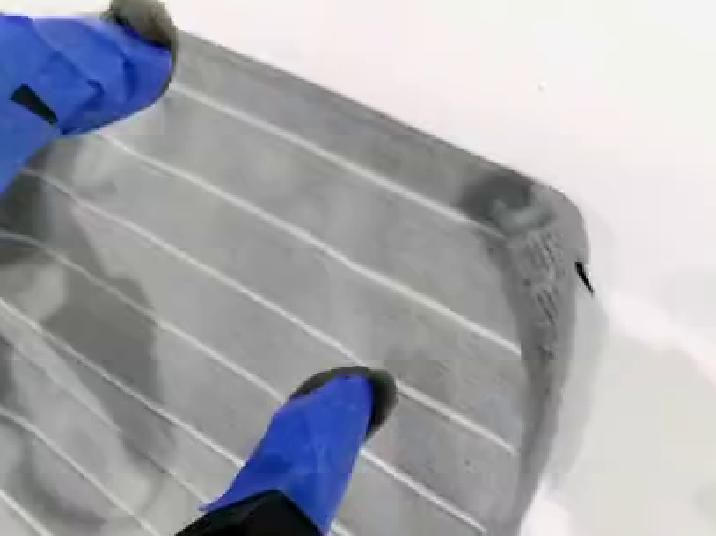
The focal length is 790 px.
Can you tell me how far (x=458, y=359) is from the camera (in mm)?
193

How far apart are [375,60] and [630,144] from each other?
0.228ft

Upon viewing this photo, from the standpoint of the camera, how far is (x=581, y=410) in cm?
17.9

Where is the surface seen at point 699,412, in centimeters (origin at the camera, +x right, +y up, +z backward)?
(7.2, -3.1, -16.3)

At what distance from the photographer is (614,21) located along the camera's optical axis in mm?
166

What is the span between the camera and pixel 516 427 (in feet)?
0.616

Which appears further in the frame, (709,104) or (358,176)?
(358,176)

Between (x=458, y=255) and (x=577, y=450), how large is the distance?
0.180ft

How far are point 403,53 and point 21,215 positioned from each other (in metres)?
0.159

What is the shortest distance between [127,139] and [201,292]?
0.058 metres

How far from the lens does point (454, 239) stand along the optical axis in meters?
0.196

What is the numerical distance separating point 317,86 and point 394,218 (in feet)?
0.143

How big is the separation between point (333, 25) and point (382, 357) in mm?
86

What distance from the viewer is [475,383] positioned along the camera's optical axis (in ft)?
0.630

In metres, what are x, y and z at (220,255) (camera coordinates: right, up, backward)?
(-0.039, 0.003, -0.230)

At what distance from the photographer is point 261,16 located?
8.80 inches

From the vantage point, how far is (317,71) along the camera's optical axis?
0.214 metres

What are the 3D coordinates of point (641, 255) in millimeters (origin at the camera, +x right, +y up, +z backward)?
(61, 3, -167)

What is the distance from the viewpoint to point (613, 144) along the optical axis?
0.168m
